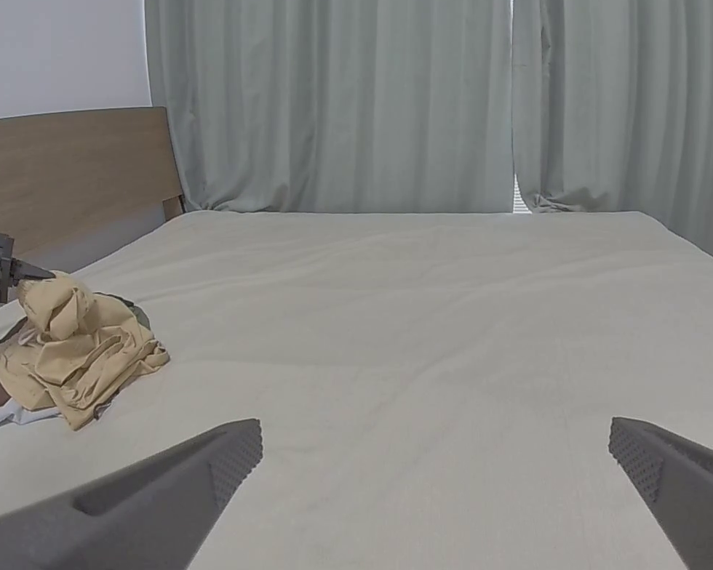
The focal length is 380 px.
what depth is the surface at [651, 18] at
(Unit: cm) 87.9
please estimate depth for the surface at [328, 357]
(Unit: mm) 625
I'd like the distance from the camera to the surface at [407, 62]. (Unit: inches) 47.8
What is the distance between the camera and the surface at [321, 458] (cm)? 44.1
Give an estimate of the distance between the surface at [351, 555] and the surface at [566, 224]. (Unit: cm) 119.3
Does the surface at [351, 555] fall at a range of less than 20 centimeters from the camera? No.
